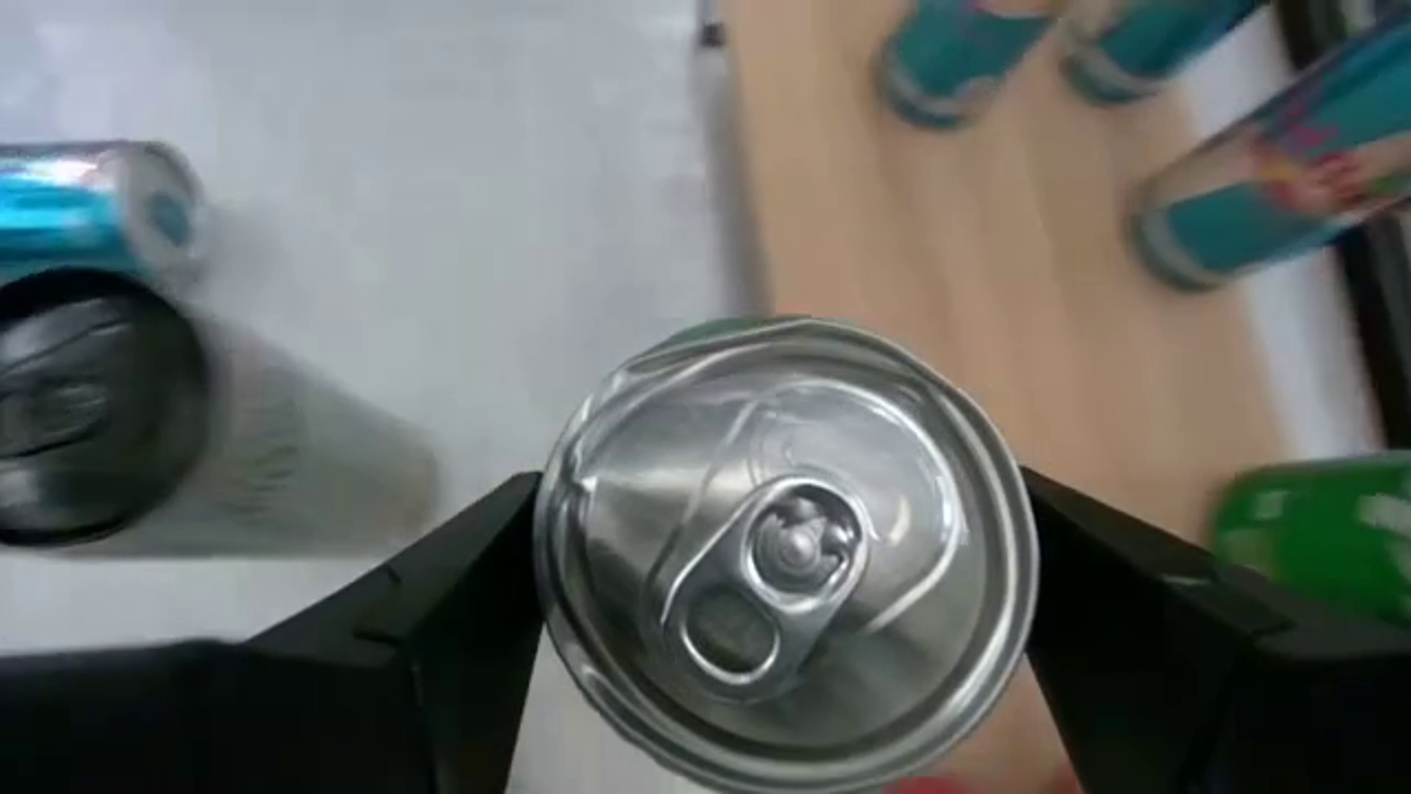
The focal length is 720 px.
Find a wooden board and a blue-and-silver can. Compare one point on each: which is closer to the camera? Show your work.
Wooden board: pixel (942, 239), depth ≈ 28.0 cm
Blue-and-silver can: pixel (1301, 173), depth ≈ 21.4 cm
Comparison: 21.4 < 28.0
Closer: blue-and-silver can
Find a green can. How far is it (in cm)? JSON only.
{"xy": [1310, 517], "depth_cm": 21.9}
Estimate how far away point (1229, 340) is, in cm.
28.1
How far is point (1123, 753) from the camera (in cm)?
7.5
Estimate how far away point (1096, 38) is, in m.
0.280
